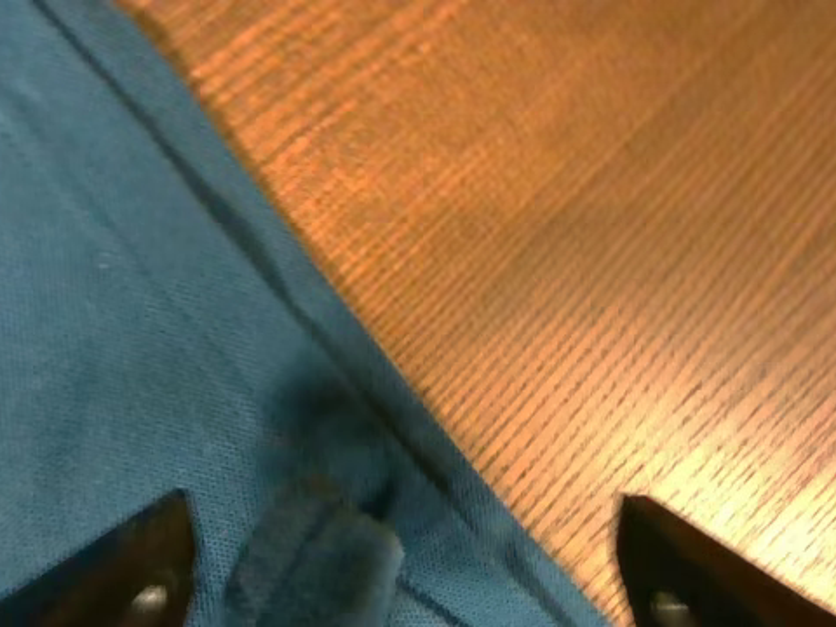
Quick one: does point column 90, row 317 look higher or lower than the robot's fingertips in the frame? Higher.
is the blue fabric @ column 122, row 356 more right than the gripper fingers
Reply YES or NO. NO.
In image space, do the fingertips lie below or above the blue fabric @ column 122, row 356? Below.
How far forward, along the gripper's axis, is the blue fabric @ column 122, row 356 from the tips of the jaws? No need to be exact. Approximately 3 cm.
